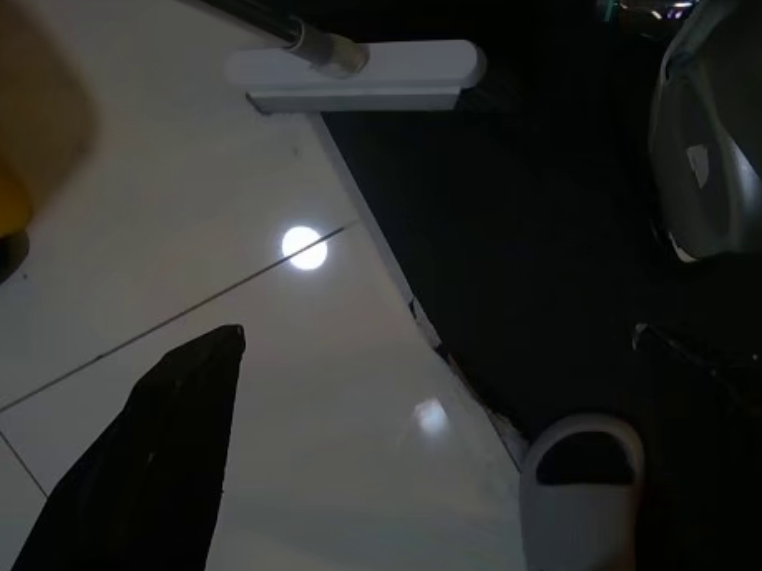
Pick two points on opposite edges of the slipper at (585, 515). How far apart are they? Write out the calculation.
Real size ≈ 9.7 cm
Opposite edges: (522, 515), (635, 515)
Size in the image = 635 − 522 = 113 px
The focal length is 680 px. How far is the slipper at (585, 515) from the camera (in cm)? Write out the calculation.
Depth = focal length × real size ÷ size in the image = 680 × 9.7 ÷ 113 = 58.4 cm
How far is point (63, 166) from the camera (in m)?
0.683
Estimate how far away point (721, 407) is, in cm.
8.5
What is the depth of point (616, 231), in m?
0.564
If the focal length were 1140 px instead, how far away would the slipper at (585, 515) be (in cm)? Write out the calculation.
Depth = focal length × real size ÷ size in the image = 1140 × 9.7 ÷ 113 = 97.9 cm
